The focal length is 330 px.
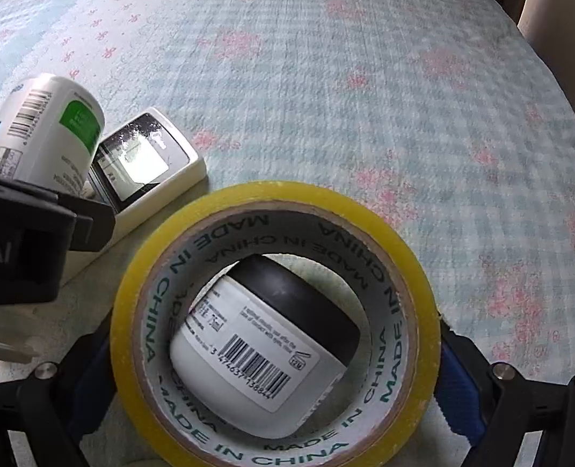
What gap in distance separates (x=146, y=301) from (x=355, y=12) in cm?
30.3

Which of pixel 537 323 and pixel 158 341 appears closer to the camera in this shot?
pixel 158 341

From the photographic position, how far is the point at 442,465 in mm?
109

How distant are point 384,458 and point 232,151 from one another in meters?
0.161

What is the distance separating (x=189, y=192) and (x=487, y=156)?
0.186m

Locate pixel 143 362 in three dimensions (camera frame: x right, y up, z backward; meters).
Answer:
(-0.041, -0.038, -0.083)

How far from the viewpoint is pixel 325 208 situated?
100 millimetres

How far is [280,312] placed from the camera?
0.305 ft

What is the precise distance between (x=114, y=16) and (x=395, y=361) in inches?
14.58

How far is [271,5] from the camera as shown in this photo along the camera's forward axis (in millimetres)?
255

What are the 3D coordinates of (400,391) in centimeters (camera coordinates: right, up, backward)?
(3.2, -4.5, -8.2)

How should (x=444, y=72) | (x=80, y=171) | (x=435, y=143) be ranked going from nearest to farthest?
(x=80, y=171) → (x=435, y=143) → (x=444, y=72)

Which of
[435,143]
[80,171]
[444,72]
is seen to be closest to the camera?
[80,171]

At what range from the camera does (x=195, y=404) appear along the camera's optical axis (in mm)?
93

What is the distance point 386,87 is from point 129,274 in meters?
0.201

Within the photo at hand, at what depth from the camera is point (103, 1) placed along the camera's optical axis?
0.887 ft

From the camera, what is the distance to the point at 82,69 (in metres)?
0.210

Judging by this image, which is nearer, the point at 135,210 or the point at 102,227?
the point at 102,227

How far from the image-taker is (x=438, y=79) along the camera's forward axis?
0.712 ft

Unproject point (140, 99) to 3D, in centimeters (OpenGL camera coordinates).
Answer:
(-9.9, 8.9, -19.3)

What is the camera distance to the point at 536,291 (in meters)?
0.145

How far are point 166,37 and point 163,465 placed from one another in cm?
29.3

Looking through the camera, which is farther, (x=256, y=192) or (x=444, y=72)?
(x=444, y=72)
